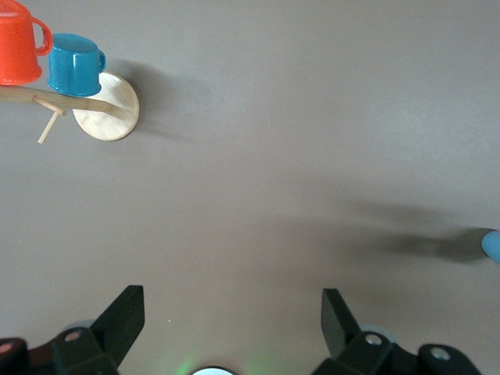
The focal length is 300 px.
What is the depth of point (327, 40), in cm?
56.2
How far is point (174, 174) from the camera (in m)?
0.62
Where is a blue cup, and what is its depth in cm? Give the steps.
Pixel: (76, 62)
Edges: (69, 95), (82, 37)
Size in pixels = sqrt((82 - 69)^2 + (95 - 37)^2) = 59 px
Actual size: about 9.0 cm
Distance from the camera = focal length * actual size / size in pixels = 300 * 9.0 / 59 = 45.8 cm
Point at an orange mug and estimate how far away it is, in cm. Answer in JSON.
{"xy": [19, 68], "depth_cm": 33.3}
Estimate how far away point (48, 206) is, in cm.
64.7
